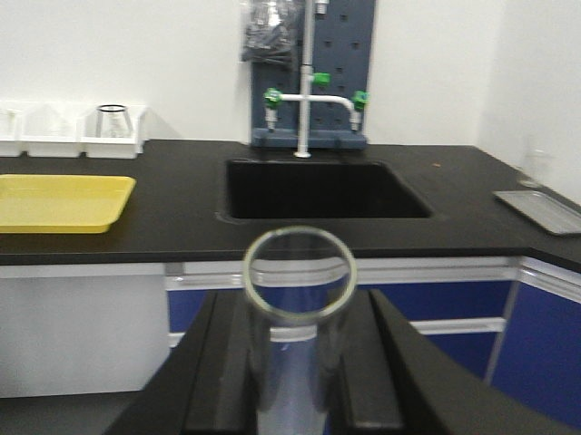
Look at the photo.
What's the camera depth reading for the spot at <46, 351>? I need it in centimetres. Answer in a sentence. It's roughly 101 centimetres from the lens.
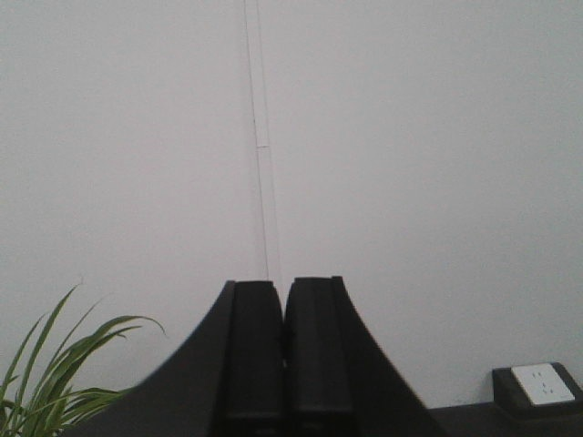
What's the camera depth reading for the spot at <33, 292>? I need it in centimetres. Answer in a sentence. It's roughly 86 centimetres from the lens.
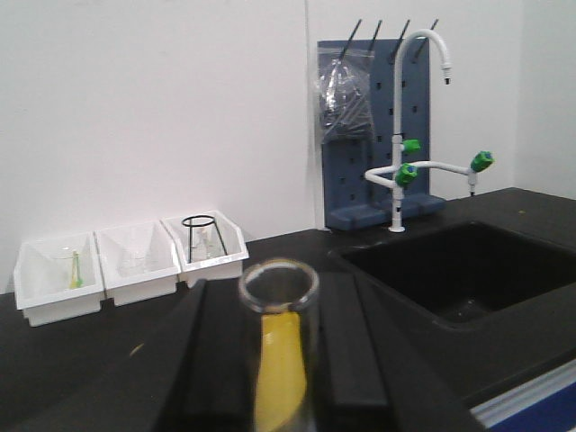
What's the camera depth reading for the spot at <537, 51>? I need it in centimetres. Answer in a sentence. It's roughly 154 centimetres from the lens.
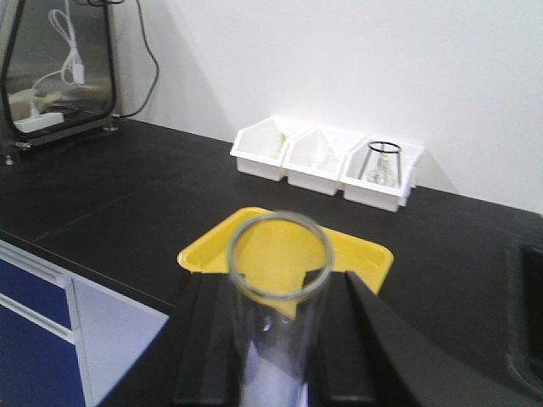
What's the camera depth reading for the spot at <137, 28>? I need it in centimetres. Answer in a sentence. It's roughly 143 centimetres from the lens.
